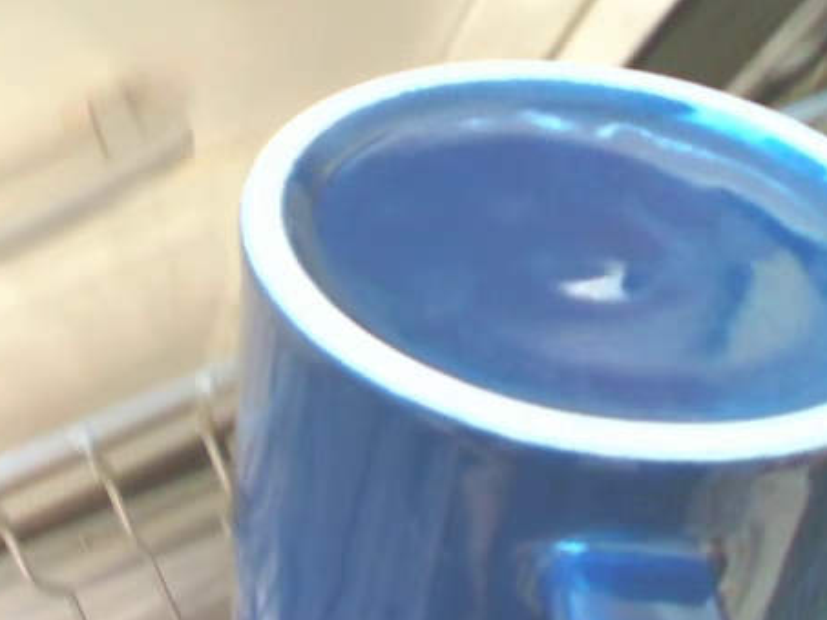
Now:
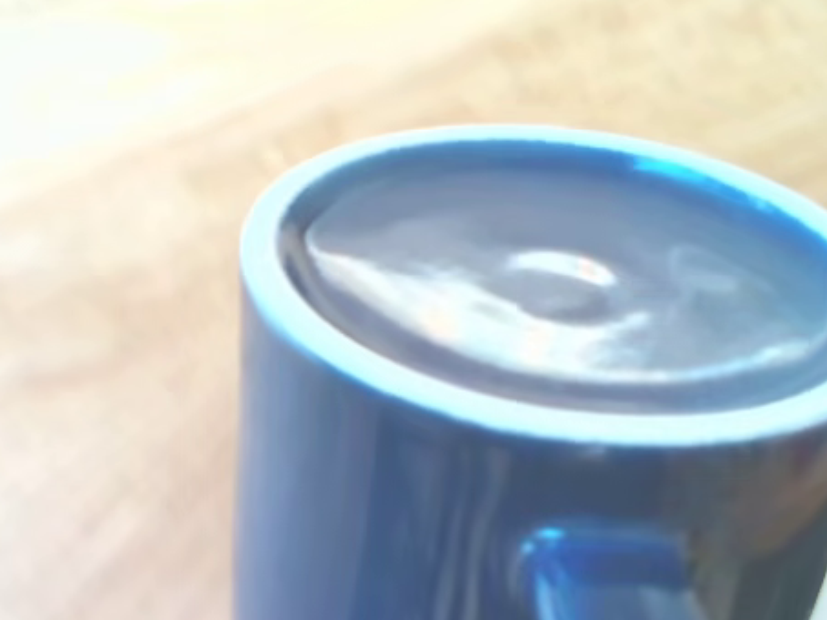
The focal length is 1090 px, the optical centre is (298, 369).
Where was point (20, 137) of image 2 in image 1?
out of view
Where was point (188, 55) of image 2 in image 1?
out of view
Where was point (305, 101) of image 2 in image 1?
out of view
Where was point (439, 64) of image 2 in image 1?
out of view
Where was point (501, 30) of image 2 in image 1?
out of view
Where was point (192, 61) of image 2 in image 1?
out of view
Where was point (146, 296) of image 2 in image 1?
out of view
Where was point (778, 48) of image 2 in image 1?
out of view
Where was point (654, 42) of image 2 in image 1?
out of view
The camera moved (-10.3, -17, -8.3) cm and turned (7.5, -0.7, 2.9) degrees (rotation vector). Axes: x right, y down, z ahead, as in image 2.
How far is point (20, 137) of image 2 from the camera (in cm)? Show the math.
Same point in image 1: out of view, so can't triangulate
Estimated depth ≈ 29.0 cm
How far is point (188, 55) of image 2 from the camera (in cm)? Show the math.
Same point in image 1: out of view, so can't triangulate
Estimated depth ≈ 30.3 cm
